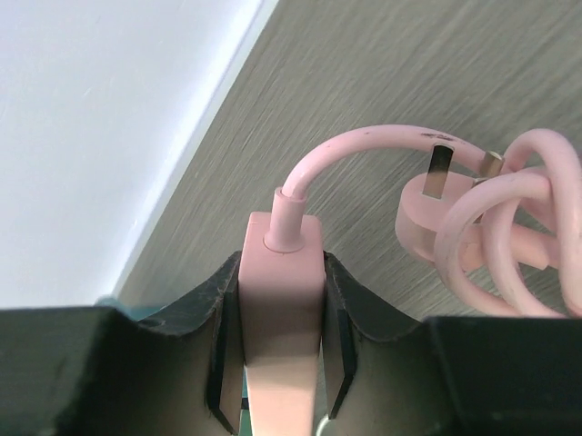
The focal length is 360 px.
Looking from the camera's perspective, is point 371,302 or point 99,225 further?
point 99,225

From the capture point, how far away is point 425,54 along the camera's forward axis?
232 millimetres

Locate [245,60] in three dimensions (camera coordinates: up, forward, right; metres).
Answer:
(0.155, 0.350, -0.047)

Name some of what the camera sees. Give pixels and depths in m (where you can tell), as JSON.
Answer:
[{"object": "pink cord coil", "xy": [506, 238]}, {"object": "pink strip", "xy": [282, 300], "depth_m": 0.109}]

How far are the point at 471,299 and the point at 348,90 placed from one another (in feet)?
0.625

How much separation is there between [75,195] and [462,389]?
0.486m

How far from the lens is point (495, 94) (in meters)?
0.206

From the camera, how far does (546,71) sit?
0.189 metres

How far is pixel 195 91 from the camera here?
390 mm

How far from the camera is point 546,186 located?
4.84 inches

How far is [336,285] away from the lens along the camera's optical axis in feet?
0.336

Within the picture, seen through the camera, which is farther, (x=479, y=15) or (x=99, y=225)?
(x=99, y=225)

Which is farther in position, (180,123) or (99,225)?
(99,225)

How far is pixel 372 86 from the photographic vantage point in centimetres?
25.8

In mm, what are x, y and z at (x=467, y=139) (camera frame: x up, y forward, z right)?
(48, 218, 108)

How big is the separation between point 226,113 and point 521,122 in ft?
0.886

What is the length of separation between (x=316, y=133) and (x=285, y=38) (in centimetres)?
9.3

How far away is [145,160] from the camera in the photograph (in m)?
0.437
